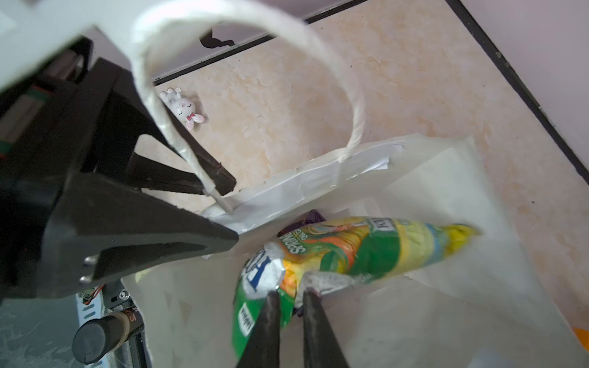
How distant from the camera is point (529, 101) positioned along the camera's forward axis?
0.439 metres

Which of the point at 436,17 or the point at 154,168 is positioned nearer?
the point at 154,168

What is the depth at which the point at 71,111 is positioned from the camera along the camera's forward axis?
0.082 metres

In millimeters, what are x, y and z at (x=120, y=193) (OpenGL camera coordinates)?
(-63, -3, -82)

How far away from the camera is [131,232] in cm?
8.1

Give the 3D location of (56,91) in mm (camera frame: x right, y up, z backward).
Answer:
(-89, 33, -82)

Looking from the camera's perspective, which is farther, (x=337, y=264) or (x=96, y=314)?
(x=96, y=314)

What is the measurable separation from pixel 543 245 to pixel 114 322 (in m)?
0.614

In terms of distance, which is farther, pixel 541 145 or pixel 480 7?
pixel 480 7

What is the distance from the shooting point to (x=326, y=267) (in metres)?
0.126

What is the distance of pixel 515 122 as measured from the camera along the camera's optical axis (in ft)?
1.364

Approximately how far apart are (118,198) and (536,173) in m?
0.567

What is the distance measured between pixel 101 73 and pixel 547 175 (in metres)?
0.592

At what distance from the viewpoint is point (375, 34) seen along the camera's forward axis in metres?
0.465

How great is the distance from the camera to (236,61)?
461 mm

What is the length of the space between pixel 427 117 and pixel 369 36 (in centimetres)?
19.7

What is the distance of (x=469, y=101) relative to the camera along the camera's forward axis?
0.427 m
